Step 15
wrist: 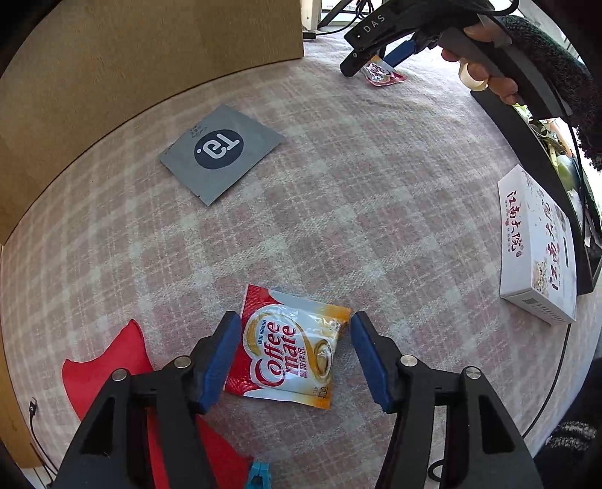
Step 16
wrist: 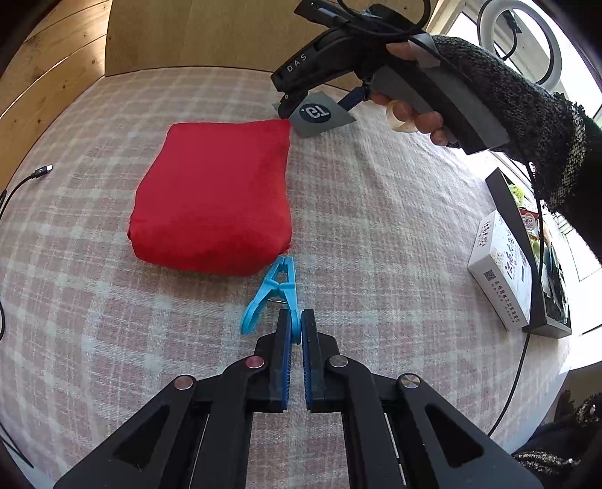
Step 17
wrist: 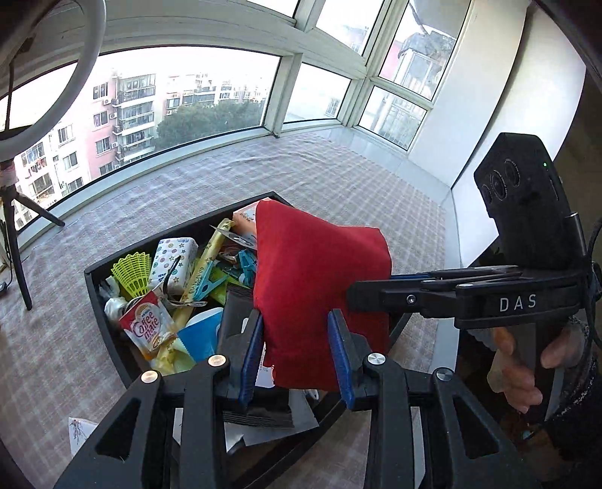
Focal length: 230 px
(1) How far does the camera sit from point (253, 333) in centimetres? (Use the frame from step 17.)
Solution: 9.6 cm
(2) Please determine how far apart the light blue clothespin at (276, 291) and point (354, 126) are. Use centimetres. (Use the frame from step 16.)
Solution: 24.2 cm
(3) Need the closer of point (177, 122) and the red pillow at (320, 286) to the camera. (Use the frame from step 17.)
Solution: the red pillow at (320, 286)
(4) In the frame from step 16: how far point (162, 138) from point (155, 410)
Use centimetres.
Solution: 22.1 cm
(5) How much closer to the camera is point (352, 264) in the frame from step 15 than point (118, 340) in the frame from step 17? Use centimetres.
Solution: 5.7 cm
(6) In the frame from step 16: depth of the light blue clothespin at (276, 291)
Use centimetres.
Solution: 13.3 cm
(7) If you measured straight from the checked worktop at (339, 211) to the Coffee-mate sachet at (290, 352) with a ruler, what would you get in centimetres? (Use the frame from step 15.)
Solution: 8.7 cm
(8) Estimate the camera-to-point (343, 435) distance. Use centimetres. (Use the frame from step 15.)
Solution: 10.3 cm
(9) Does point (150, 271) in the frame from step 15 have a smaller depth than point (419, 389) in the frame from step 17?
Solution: no
